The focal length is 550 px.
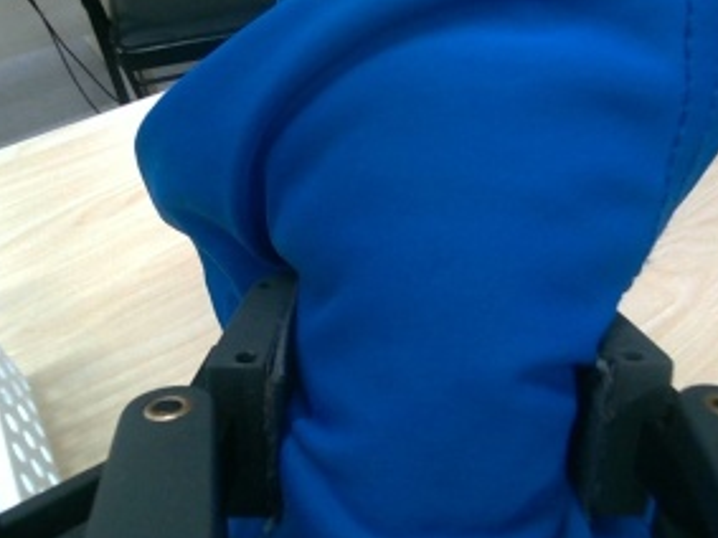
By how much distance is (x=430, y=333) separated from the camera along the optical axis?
7.2cm

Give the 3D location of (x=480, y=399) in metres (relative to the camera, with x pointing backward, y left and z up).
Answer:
(-0.072, -0.016, -0.017)

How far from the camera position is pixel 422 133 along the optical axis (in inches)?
2.76

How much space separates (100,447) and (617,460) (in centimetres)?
24.4

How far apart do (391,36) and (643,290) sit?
0.285 m

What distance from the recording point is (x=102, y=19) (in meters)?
1.012

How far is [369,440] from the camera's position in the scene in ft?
0.243

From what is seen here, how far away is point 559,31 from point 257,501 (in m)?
0.073

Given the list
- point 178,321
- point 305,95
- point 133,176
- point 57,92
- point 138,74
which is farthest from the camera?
point 57,92

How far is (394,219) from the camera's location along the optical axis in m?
0.072

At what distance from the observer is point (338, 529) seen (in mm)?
73

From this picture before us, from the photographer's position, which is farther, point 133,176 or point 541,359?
point 133,176

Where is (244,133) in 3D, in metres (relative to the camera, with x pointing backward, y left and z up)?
(-0.083, 0.017, 0.020)

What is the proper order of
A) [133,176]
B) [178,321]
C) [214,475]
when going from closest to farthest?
[214,475] → [178,321] → [133,176]

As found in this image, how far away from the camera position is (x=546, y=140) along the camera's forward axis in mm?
68

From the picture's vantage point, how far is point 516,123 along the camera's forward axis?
0.068 m

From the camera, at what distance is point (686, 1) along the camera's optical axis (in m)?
0.066

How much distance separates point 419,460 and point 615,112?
5.1 centimetres

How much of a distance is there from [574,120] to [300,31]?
0.126 ft

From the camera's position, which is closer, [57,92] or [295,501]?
[295,501]

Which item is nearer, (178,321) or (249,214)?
(249,214)

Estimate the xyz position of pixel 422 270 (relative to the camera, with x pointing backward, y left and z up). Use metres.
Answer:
(-0.072, -0.008, 0.000)

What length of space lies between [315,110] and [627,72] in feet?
0.132
